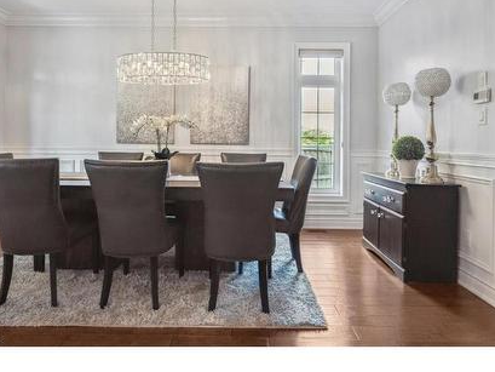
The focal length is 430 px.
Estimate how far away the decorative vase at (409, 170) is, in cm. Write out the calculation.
Edges: (396, 161), (419, 161)
True size ≈ 19.3 cm
Size in pixels = 419 − 396 = 23 px
Depth = focal length × true size ÷ size in pixels = 430 × 19.3 ÷ 23 = 360.8 cm
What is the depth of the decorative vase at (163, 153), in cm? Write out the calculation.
Edges: (153, 157), (177, 151)
True size ≈ 21.0 cm
Size in pixels = √((177 − 153)² + (157 − 151)²) = 25 px
Depth = focal length × true size ÷ size in pixels = 430 × 21.0 ÷ 25 = 361.2 cm
